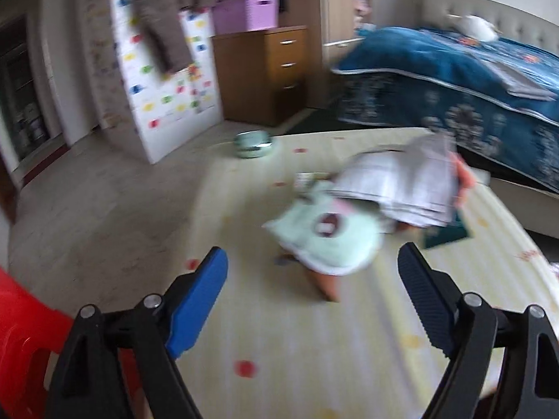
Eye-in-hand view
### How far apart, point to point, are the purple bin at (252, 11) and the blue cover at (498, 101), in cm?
127.6

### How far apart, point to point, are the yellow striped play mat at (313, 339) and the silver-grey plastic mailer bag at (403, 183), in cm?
17.1

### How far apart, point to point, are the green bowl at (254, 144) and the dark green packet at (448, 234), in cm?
31.7

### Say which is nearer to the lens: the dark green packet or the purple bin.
dark green packet

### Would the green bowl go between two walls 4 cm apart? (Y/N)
N

